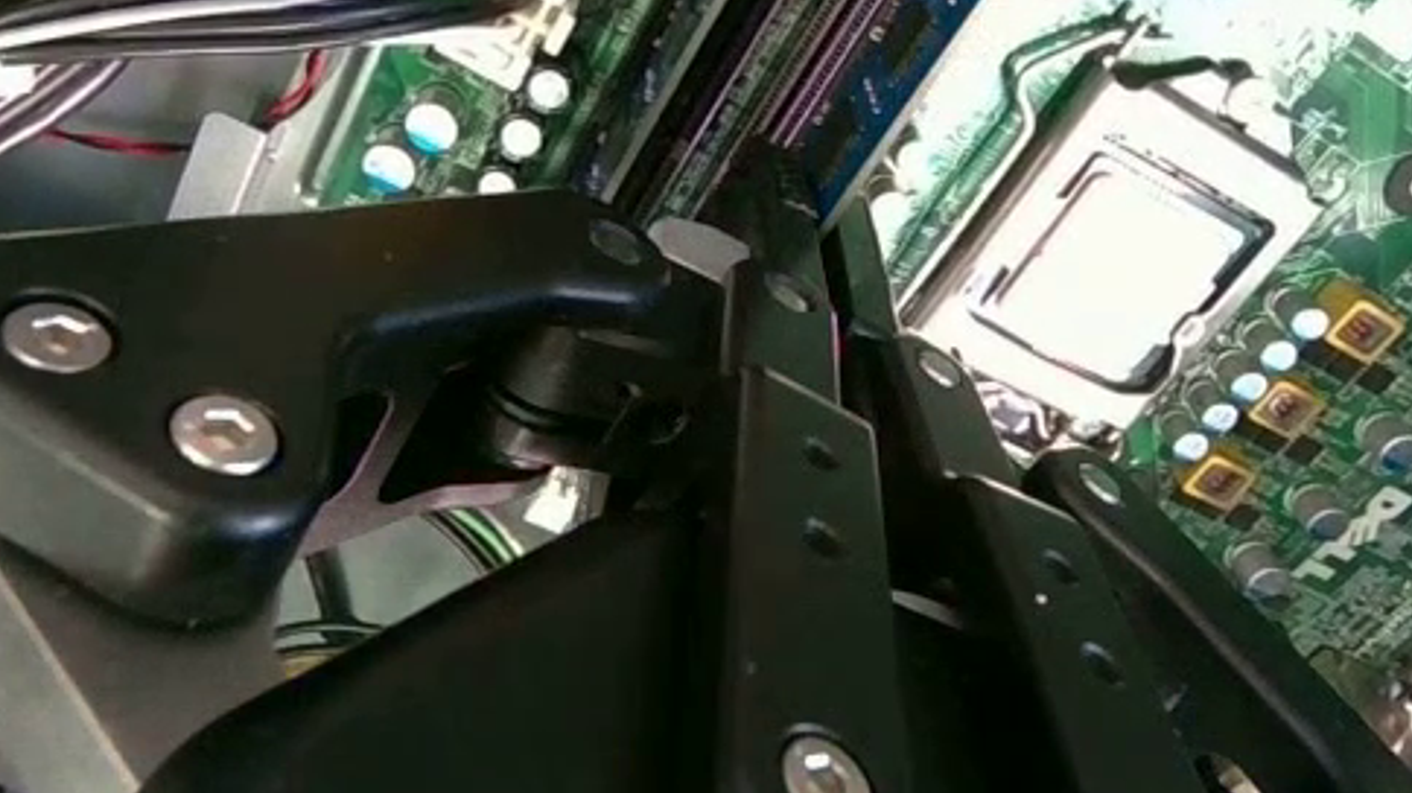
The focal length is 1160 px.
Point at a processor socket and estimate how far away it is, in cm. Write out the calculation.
Pixel: (1145, 217)
Endpoints: (1015, 387), (1217, 116)
Size in the image = √((1217 − 1015)² + (387 − 116)²) = 338 px
Actual size ≈ 5.4 cm
Distance from the camera = focal length × actual size ÷ size in the image = 1160 × 5.4 ÷ 338 = 18.5 cm
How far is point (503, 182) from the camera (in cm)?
17.1
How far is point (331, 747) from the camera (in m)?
0.063
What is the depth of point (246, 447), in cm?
7.3
